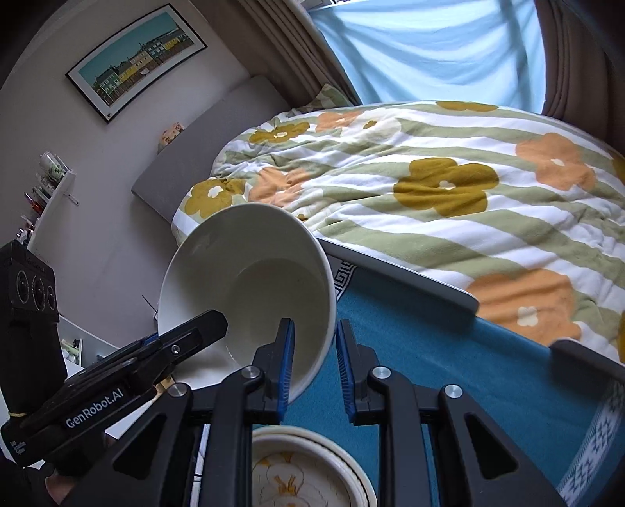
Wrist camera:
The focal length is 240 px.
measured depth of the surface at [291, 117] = 123.9 cm.
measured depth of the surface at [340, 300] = 30.6 cm.
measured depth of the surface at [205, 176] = 113.3 cm.
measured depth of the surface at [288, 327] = 10.7 cm.
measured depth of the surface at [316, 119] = 105.8 cm.
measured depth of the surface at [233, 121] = 115.0 cm.
